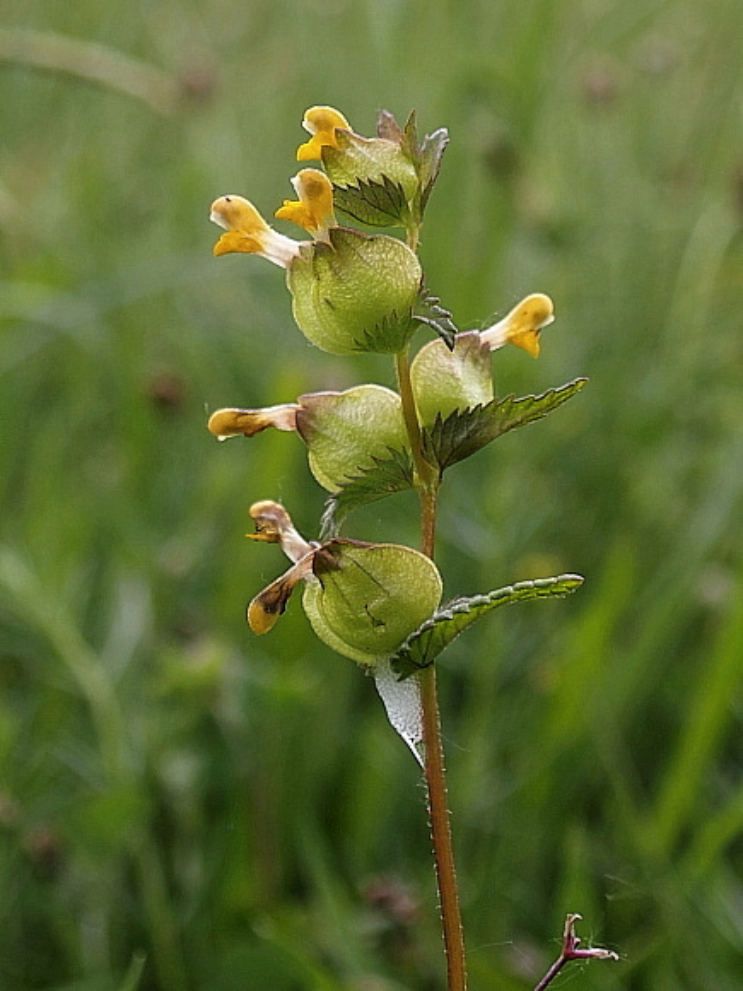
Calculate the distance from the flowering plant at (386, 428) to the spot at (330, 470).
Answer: 0.8 centimetres.
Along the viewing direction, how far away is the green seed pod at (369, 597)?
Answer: 20.4 centimetres.
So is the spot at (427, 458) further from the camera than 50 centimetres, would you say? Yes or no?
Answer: No.
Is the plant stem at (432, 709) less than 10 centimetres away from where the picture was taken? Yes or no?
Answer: No.
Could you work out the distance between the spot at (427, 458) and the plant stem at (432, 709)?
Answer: 2.7 centimetres.
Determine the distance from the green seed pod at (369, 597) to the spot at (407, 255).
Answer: 3.5 centimetres.
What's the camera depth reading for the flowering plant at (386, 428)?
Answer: 21.0 centimetres.
